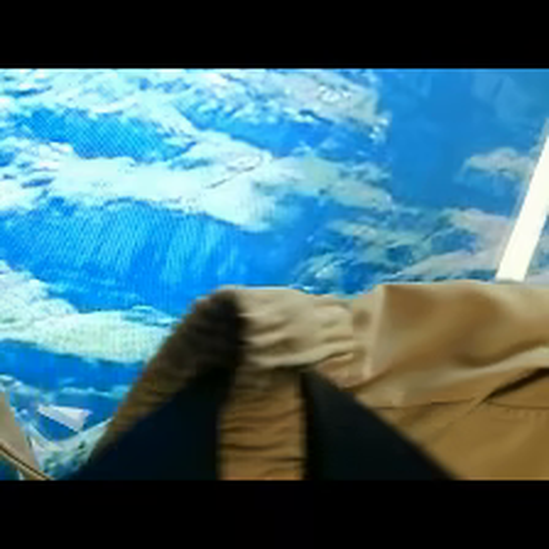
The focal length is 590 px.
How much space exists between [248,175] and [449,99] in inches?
3.41

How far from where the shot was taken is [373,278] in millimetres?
233

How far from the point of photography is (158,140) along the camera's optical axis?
0.188 metres

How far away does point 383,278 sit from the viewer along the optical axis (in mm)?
235

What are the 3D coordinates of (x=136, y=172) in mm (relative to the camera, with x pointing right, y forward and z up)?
(-38, 188, 36)

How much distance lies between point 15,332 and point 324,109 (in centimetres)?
12.8

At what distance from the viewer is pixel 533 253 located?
0.260m

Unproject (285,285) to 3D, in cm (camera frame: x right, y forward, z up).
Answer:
(1.1, 21.9, -0.1)

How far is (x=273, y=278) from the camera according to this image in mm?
217

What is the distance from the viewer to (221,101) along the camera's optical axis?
193mm

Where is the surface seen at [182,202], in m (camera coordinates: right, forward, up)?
(-0.025, 0.197, 0.027)

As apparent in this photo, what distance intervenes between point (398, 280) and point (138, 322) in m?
0.105

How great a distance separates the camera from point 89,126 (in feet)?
0.589

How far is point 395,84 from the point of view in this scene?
0.215 meters

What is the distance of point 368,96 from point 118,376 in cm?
13.3

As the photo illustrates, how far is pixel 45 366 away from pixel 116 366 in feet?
0.076

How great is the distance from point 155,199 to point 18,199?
0.042m

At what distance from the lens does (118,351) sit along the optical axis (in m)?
0.201
